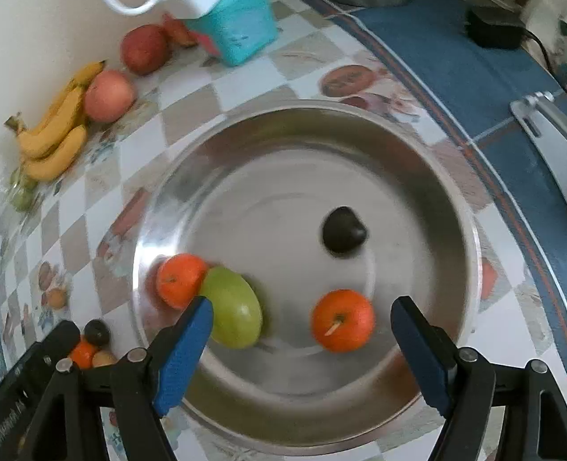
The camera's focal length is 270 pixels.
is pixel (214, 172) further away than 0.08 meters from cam Yep.
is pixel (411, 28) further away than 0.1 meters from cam Yep.
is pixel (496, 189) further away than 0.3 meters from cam Nope.
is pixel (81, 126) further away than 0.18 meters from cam Yep.
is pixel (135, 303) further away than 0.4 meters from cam Nope.
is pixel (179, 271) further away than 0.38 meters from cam Nope.
